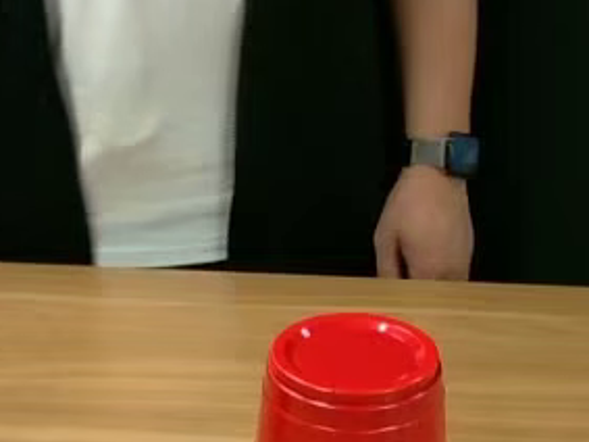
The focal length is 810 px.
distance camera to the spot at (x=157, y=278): 641 millimeters
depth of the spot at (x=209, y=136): 673 millimeters
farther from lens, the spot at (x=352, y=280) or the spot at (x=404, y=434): the spot at (x=352, y=280)
